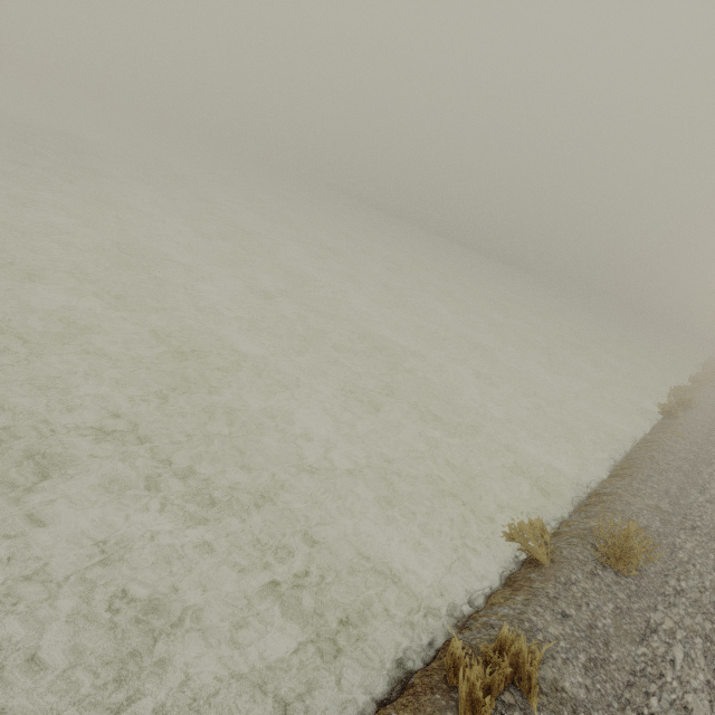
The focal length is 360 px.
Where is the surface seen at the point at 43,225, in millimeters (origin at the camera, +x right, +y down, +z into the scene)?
(-8852, -3726, 10062)

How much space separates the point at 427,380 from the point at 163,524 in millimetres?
7688

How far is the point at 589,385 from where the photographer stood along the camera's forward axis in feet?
52.2

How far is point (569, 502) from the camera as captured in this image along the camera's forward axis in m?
7.06

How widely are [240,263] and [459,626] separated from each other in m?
12.9

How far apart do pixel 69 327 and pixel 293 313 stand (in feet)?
18.8

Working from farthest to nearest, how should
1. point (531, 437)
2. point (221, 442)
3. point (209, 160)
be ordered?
point (209, 160), point (531, 437), point (221, 442)

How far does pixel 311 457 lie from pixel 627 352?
91.5 ft

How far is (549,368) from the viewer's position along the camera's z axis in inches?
635

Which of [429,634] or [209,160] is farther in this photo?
[209,160]

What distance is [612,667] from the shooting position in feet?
11.4

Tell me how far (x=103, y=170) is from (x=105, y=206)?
614 centimetres

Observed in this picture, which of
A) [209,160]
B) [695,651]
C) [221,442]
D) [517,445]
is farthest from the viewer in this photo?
[209,160]

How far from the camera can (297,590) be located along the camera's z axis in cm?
420

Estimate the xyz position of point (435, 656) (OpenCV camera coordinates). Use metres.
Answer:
(0.77, 2.98, 3.56)

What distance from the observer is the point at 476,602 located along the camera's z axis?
4375 millimetres

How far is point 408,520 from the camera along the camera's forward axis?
18.7ft

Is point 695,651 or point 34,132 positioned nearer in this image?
point 695,651

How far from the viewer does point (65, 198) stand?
40.5 ft

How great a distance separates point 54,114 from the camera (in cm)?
2877

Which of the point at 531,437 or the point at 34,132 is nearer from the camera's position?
the point at 531,437
